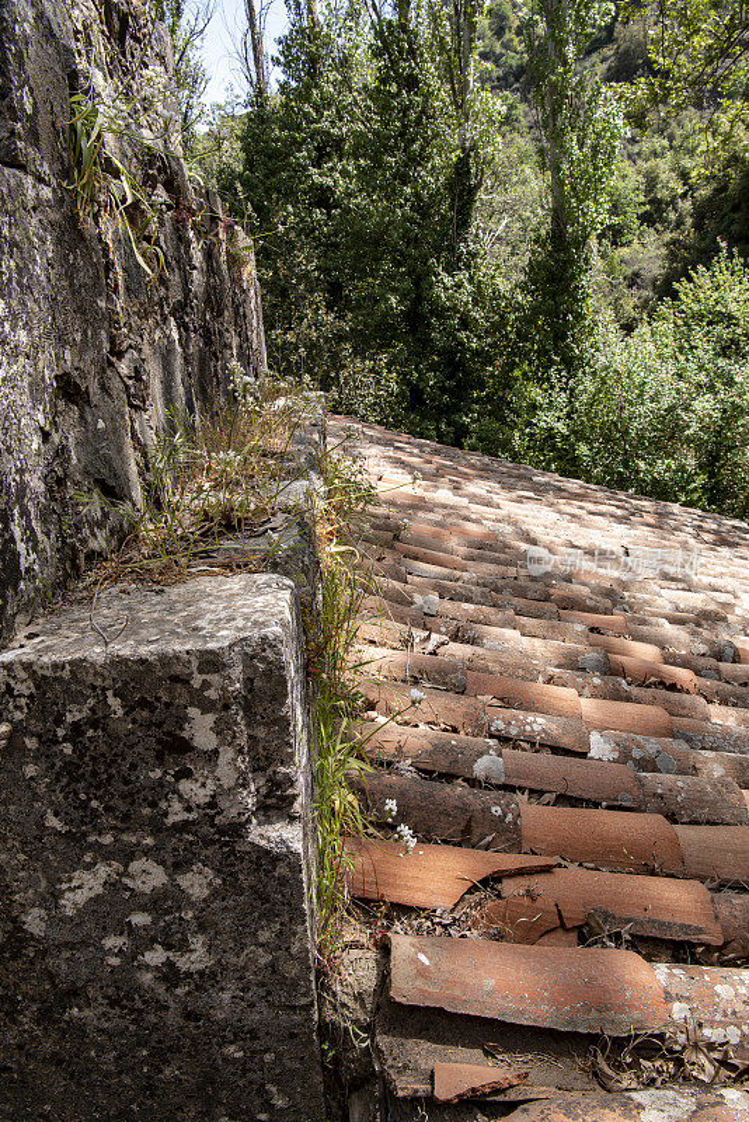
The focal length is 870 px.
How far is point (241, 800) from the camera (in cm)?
108.8
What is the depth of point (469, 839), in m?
1.488
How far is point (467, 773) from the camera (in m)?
1.618
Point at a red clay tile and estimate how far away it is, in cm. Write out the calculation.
Location: (530, 983)
Edges: (390, 967), (665, 1003)
Span in the image = √((665 − 390)² + (1003 − 967)²) = 277 px
Real span ≈ 39.0 cm
Distance from the camera = focal length × real span ÷ span in the image = 870 × 39.0 ÷ 277 = 122.5 cm
